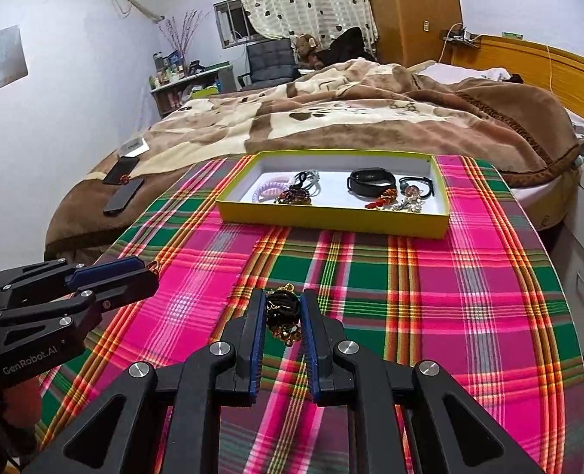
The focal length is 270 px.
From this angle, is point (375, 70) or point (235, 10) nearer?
point (375, 70)

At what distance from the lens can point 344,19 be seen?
1891mm

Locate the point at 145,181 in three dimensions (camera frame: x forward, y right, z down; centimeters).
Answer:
(67.5, -42.5, -16.1)

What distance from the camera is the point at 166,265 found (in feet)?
0.97

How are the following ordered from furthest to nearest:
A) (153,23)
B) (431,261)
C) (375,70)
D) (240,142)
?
(153,23), (375,70), (240,142), (431,261)

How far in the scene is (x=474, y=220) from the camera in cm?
26.9

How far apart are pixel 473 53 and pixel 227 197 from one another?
1.92 metres

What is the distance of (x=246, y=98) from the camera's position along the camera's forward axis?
128.3 cm

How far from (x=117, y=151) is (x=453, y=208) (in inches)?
41.88

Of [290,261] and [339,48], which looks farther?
[339,48]

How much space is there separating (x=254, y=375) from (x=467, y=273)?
0.23 metres

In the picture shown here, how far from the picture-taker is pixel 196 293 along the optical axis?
25.6 cm

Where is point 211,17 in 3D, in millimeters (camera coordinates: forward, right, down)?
(1910, -796, -2250)

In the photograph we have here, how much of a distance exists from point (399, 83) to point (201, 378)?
4.517 feet

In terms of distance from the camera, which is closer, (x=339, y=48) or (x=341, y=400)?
(x=341, y=400)

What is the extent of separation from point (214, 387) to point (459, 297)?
0.724 feet

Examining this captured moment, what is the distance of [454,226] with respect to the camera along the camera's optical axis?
0.27m

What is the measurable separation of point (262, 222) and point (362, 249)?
0.13m

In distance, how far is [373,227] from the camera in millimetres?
277

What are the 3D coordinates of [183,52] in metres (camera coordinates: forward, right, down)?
(2.093, -1.115, -1.936)

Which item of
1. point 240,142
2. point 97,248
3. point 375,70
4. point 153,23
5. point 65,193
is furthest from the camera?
point 153,23

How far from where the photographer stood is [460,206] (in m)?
0.29

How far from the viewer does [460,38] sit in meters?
1.12
